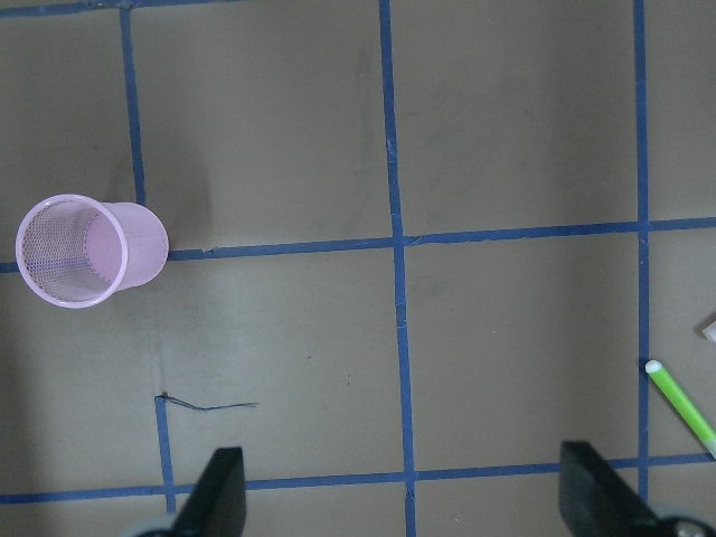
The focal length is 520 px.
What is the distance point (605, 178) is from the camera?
0.499 meters

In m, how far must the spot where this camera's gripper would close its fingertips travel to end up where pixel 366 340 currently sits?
0.355

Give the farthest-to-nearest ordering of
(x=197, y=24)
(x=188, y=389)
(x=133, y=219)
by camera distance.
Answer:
(x=188, y=389) → (x=197, y=24) → (x=133, y=219)

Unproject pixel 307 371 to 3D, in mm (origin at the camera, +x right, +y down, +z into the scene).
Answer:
(-53, 103, 518)

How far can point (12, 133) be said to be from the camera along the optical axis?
49.7cm

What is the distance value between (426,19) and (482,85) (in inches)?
3.16

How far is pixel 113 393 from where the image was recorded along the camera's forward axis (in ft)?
1.710

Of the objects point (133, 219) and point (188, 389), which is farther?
point (188, 389)

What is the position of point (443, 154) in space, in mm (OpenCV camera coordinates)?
(79, -109, 497)

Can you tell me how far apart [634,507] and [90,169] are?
20.63 inches

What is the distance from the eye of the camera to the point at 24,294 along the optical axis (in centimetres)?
51.2

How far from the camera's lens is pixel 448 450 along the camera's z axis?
1.724ft

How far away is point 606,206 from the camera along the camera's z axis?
1.644ft

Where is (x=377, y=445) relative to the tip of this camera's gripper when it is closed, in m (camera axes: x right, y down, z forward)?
(0.006, 0.121, 0.365)

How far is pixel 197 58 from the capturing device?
1.606 ft

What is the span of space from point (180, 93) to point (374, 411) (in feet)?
1.184

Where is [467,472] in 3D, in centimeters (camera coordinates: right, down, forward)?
(10.8, 20.7, 52.8)

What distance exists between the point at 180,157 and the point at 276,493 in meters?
0.349

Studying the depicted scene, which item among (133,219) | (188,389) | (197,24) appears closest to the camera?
(133,219)

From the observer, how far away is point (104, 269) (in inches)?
19.91

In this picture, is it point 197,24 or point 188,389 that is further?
point 188,389

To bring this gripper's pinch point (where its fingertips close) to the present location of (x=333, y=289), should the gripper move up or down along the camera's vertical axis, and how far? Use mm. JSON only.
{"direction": "up", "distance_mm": 37}

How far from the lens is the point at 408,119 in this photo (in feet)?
1.621

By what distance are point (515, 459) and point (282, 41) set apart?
1.533 feet

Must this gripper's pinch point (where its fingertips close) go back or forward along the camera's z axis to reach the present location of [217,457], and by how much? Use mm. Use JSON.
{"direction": "back", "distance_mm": 21}

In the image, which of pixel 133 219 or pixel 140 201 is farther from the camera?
pixel 140 201

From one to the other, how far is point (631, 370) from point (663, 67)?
29.3 cm
